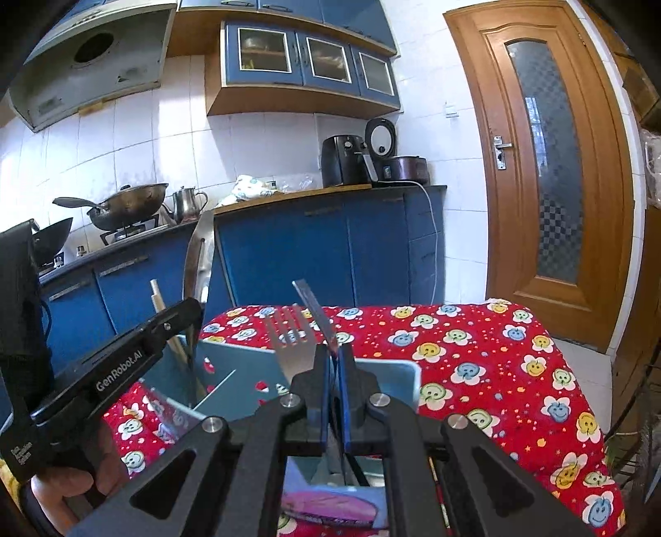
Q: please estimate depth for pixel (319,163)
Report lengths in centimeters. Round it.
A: ~135 cm
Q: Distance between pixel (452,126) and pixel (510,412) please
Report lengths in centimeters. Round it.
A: ~147 cm
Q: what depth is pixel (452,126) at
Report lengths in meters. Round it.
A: ~1.09 m
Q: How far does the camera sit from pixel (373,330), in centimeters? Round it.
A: ~35 cm
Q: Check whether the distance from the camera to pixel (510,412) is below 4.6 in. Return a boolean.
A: false
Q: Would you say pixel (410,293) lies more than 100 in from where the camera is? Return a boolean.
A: false
